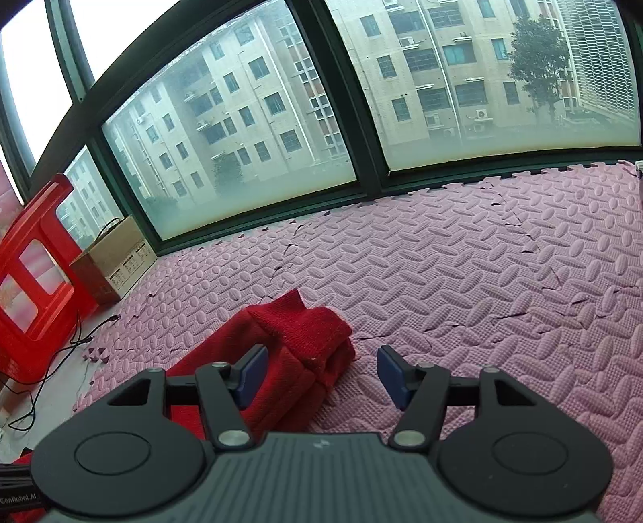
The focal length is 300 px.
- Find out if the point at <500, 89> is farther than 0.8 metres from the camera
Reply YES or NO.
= NO
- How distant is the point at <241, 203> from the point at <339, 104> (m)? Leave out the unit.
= 0.309
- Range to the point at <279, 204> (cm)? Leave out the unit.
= 57.8
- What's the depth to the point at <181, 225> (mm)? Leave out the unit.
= 697
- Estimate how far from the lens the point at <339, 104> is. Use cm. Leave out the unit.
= 40.3
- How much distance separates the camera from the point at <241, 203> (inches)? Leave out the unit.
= 24.2
